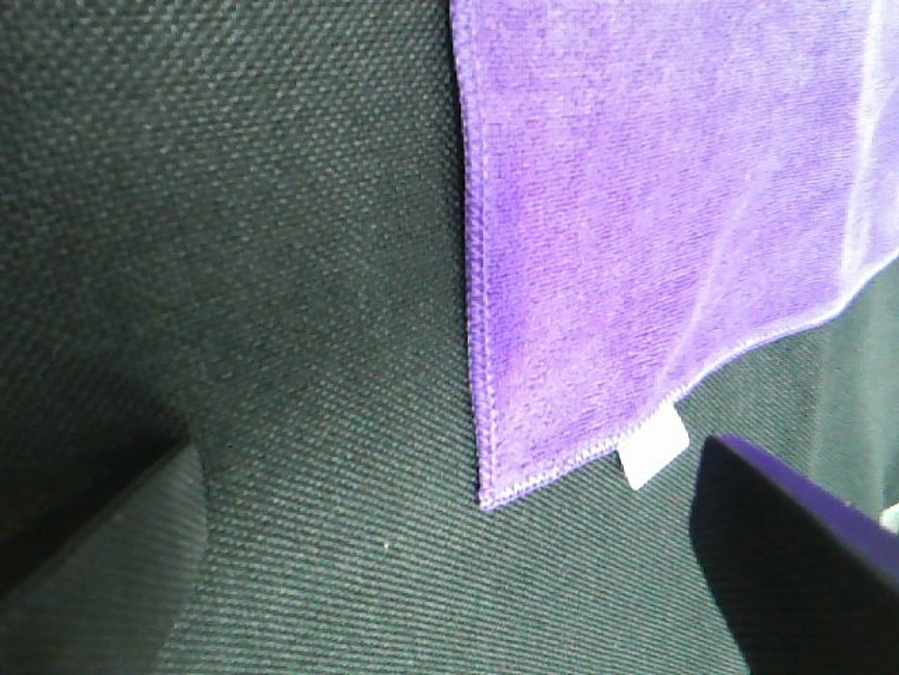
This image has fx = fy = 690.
Only counting the approach direction, the tag at [656, 453] is forward of the fingertip plane by 2.7 in.
Relative to the jaws and in their own frame, the towel at [674, 197] is 2.3 in right, 1.4 in up and 2.9 in forward.
The left/right gap between the gripper fingers and the tag at [656, 453] measures 2.4 in right.
